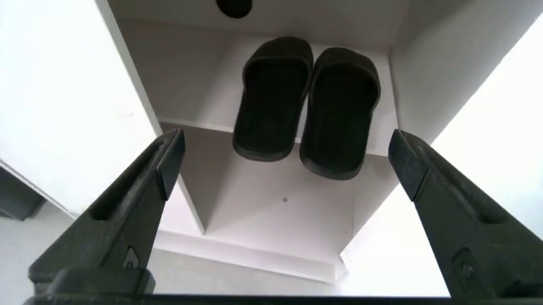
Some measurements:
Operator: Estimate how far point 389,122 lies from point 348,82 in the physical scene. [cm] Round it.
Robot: 8 centimetres
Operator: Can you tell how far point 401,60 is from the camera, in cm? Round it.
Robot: 38 centimetres
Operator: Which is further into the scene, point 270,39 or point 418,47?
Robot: point 270,39
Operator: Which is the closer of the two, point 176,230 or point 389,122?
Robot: point 389,122
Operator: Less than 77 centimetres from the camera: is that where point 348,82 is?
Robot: yes
